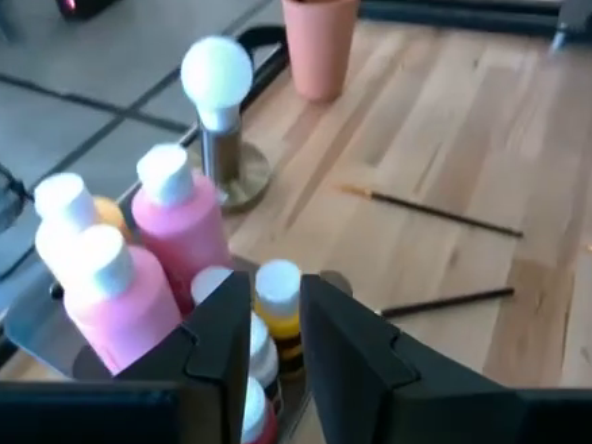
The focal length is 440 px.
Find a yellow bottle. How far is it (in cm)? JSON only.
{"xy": [277, 277], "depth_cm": 24.6}
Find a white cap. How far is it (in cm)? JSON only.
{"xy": [162, 165], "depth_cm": 22.8}
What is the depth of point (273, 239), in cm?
40.2
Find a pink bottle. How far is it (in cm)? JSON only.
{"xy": [120, 307], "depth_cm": 20.1}
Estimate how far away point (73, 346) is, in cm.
33.2
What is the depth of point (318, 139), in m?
0.494
